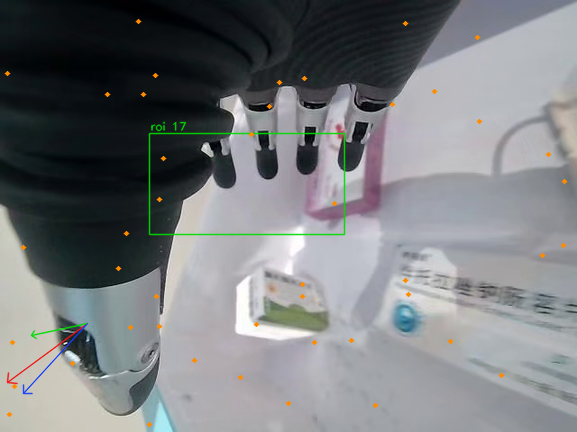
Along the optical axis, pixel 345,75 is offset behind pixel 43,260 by 1.4 inches.
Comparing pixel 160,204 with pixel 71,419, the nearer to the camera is pixel 160,204.
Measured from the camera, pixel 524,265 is 5.3 inches away.
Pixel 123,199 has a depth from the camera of 2.5 inches.
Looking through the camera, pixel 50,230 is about 2.4 inches away.
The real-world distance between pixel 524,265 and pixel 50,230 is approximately 7.2 inches.
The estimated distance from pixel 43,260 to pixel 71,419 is 22.9 inches.
